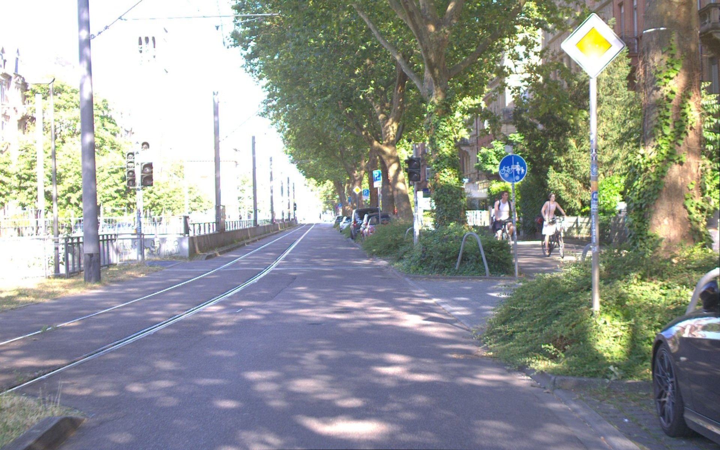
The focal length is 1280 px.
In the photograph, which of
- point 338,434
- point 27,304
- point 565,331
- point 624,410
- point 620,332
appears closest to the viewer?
point 338,434

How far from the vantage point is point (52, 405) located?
10421 mm

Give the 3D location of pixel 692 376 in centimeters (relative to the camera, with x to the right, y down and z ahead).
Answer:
(202, 93, 775)

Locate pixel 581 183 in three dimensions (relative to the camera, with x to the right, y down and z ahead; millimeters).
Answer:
(8299, -1362, 47753)

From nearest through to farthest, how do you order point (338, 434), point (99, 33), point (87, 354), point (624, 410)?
point (338, 434), point (624, 410), point (87, 354), point (99, 33)

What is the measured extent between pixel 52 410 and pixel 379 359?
4.48 m

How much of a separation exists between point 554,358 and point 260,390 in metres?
2.60

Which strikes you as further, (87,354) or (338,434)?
(87,354)

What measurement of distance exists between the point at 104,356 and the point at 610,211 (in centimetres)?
3261

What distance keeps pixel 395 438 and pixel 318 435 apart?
0.55m

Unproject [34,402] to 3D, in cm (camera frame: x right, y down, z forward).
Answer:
(-270, 151, 1073)

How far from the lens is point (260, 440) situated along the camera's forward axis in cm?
879

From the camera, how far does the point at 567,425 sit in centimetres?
942

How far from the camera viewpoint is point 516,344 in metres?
13.5

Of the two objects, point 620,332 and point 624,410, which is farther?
point 620,332

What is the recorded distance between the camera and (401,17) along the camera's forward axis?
3851cm

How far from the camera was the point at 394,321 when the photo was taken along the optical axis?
61.5 feet

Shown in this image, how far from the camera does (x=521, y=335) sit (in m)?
13.3

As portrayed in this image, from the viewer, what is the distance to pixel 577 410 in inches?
394

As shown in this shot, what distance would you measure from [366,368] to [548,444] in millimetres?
4598

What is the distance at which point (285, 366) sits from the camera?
13.3 m

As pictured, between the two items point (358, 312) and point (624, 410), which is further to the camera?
point (358, 312)

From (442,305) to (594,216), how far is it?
2935 centimetres
